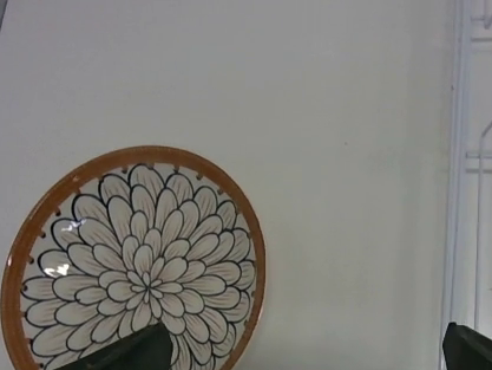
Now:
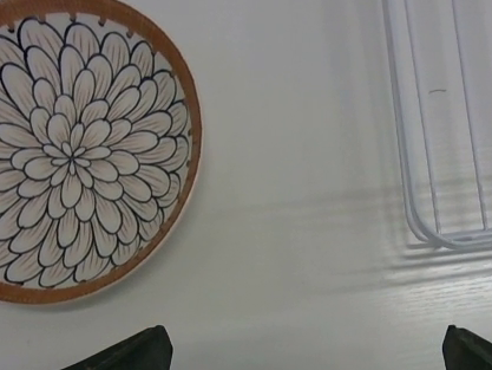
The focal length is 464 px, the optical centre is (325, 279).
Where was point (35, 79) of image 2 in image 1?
[135, 211]
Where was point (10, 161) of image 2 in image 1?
[97, 279]
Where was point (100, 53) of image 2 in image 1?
[193, 200]
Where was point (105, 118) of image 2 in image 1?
[184, 257]
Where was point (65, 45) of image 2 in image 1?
[165, 188]
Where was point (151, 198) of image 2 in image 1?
[208, 341]
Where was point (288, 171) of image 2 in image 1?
[338, 340]
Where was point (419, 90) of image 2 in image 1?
[480, 285]
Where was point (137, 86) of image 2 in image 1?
[217, 234]
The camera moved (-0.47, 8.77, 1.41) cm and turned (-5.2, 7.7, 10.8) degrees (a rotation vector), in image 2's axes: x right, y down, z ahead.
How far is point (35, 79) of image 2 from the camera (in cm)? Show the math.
Same point in image 1: (135, 211)
Lens distortion: small
With the camera's turn undone = (135, 211) rotated by (5.2, -7.7, -10.8) degrees = (40, 208)
Shift in y = 208 - 79 = 129 px
Pixels from centre = 208 - 279 = -71 px
Depth = (focal length * move down - pixels from centre * move ahead) / shift = (464 * 8.77 - (-71) * 1.41) / 129 = (4069.28 - (-100.11)) / 129 = 4169.39 / 129 = 32.3 cm
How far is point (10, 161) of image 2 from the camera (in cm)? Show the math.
Same point in image 1: (97, 279)
Lens distortion: small
With the camera's turn undone = (97, 279) rotated by (5.2, -7.7, -10.8) degrees = (14, 288)
Shift in y = 288 - 161 = 127 px
Pixels from centre = 288 - 279 = 9 px
Depth = (focal length * move down - pixels from centre * move ahead) / shift = (464 * 8.77 - 9 * 1.41) / 127 = (4069.28 - 12.69) / 127 = 4056.59 / 127 = 31.9 cm
